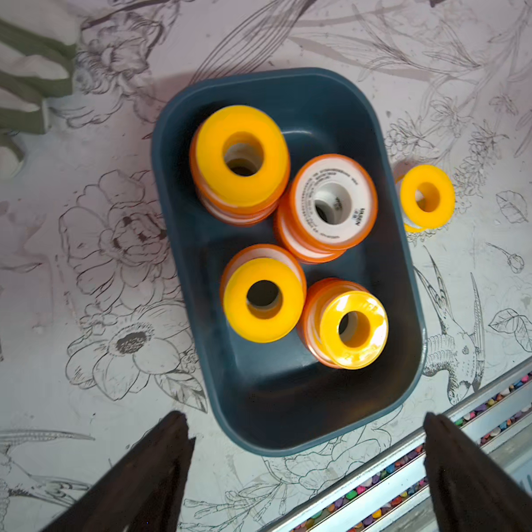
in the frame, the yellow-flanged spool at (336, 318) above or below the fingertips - Above.
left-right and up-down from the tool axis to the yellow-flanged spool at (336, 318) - Right: 2.0 cm, then down: 5.4 cm.
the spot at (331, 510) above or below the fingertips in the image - Below.
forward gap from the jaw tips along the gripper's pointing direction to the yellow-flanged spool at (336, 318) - 12.6 cm.
